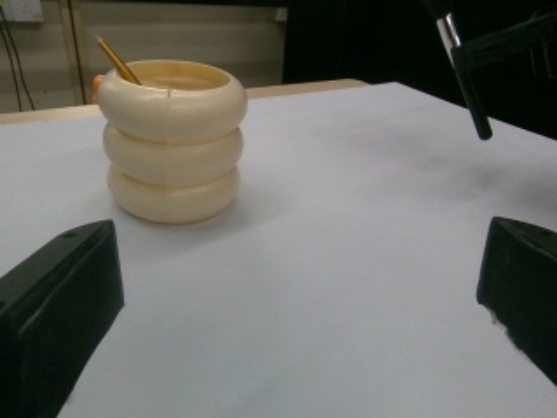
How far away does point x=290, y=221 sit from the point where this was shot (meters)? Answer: 0.304
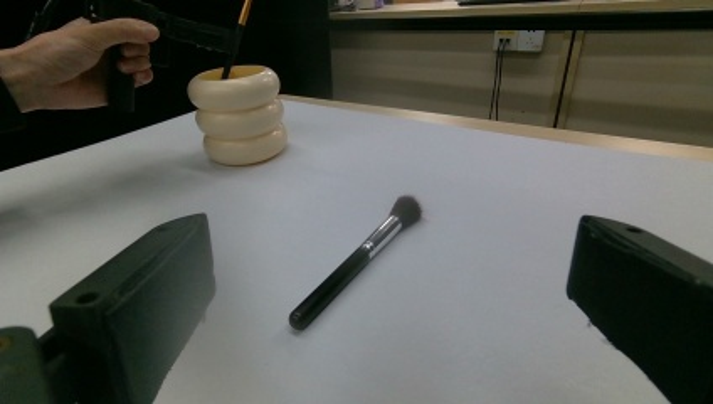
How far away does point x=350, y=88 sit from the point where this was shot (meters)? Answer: 1.841
